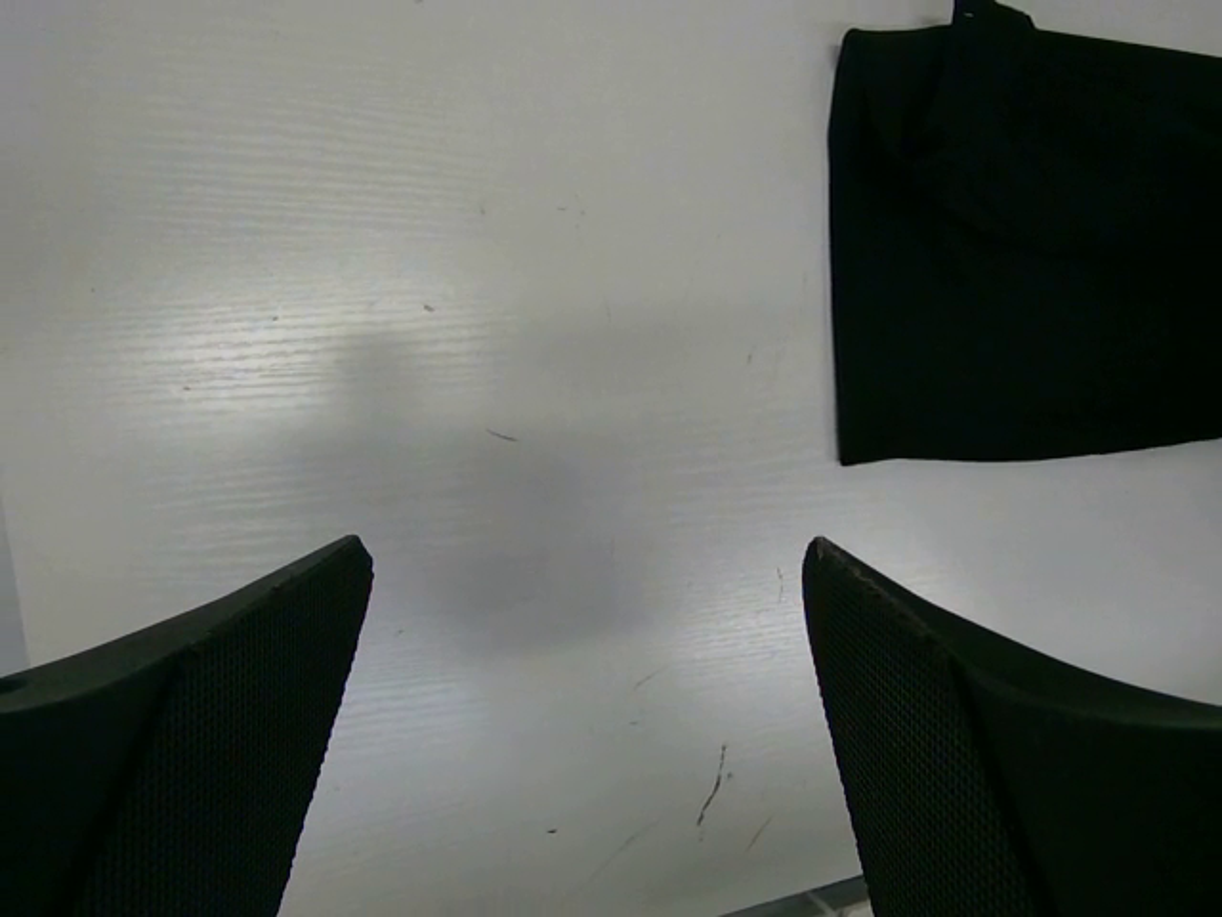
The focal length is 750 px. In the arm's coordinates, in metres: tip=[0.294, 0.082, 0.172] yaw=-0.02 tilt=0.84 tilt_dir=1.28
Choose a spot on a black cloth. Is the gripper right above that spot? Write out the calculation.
Black cloth: pixel (1028, 172)
Spot straight below the gripper: (482, 475)
Gap right in the image ≈ 0.261 m
Gap up in the image ≈ 0.142 m
Image right, in the arm's axes = (cos(yaw), sin(yaw)) = (cos(-0.02), sin(-0.02)) = (1.000, -0.020)
Image up, in the arm's axes = (-sin(yaw), cos(yaw)) = (0.020, 1.000)
Move = gap right × image right + gap up × image up = 0.261 × (1.000, -0.020) + 0.142 × (0.020, 1.000) = (0.264, 0.137) m
New position = tip + move = (0.294, 0.082) + (0.264, 0.137) = (0.558, 0.219) m
Length of the move = √(0.264² + 0.137²) = 0.297 m
Lined up (within 0.02 m)? 0.297 ≥ 0.02, so no
